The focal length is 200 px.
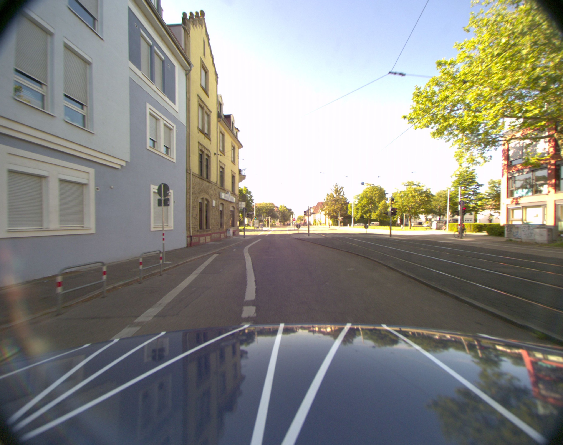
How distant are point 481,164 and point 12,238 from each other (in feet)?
96.5

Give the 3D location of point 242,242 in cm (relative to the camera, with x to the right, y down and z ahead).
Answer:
(-364, 158, 1770)

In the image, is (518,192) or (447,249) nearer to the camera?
(447,249)

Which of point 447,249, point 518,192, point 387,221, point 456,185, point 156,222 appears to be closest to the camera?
point 156,222

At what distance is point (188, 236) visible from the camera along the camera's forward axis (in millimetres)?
13125

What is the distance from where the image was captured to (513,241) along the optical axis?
15.7 m

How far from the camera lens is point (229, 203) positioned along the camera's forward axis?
21291 mm

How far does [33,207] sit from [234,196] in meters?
17.7

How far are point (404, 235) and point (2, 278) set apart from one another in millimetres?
29906

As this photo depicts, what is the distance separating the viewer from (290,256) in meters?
9.90

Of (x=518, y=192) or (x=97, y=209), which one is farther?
(x=518, y=192)

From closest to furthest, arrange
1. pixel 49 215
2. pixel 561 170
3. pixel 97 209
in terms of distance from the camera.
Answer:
pixel 49 215, pixel 97 209, pixel 561 170

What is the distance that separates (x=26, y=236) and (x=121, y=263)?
3.16 metres

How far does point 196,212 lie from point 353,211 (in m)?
51.1

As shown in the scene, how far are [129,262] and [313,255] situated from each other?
8192 millimetres

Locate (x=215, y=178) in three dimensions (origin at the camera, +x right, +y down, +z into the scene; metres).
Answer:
(-5.90, -4.08, 17.44)

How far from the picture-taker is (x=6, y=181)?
196 inches

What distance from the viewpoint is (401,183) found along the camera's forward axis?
3654 centimetres

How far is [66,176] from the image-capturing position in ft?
20.2

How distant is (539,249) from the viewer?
1255 centimetres

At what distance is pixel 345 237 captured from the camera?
20010mm

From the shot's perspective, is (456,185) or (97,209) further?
(456,185)

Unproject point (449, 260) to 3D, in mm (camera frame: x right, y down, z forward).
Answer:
(6701, 1442, 7960)
